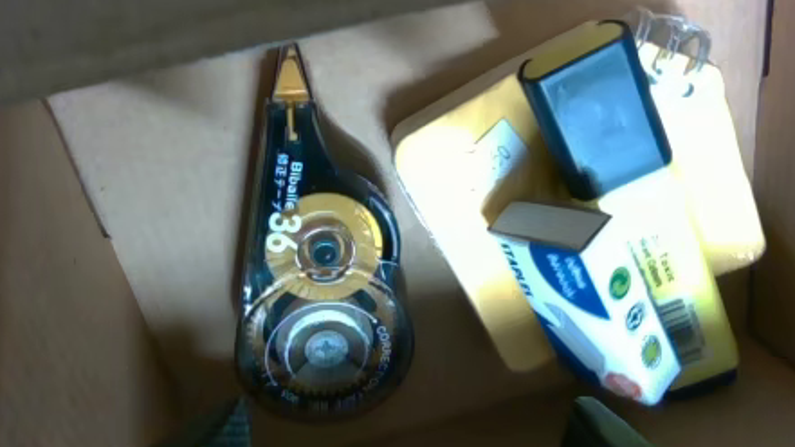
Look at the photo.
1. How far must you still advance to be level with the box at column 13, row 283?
1.9 cm
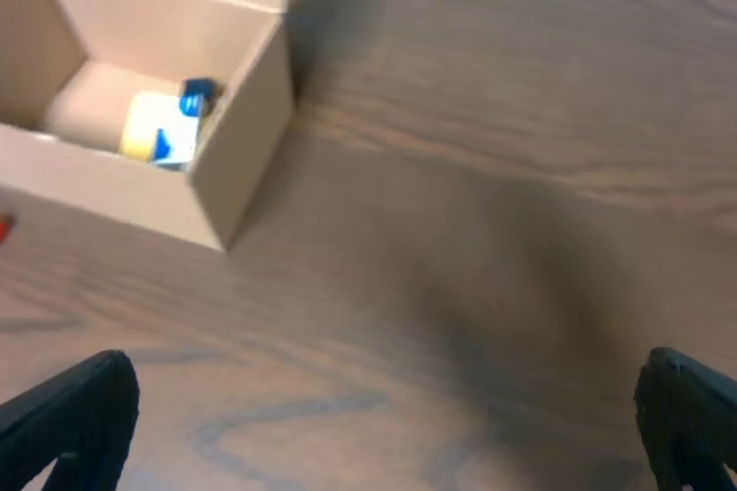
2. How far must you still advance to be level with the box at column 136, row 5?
32.4 cm
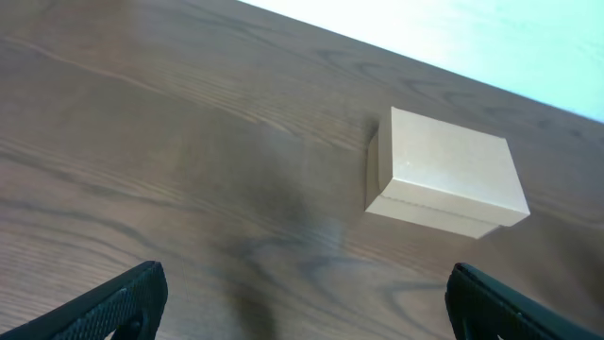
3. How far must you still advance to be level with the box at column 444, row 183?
28.2 cm
